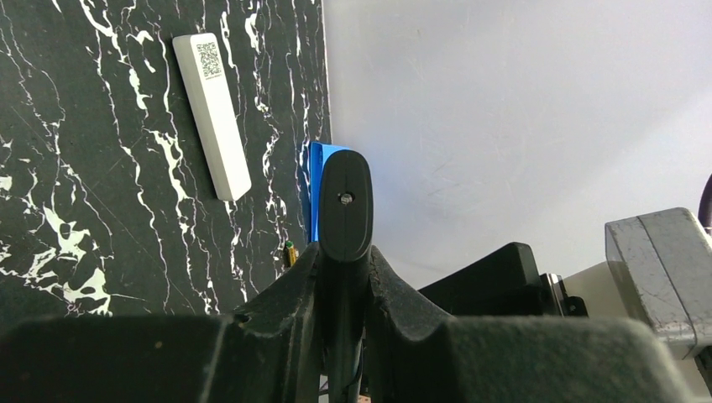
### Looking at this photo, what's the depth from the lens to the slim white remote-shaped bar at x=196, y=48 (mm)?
292 millimeters

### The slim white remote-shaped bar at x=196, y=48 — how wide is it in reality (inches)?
1.4 inches

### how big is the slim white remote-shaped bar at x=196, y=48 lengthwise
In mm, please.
148 millimeters

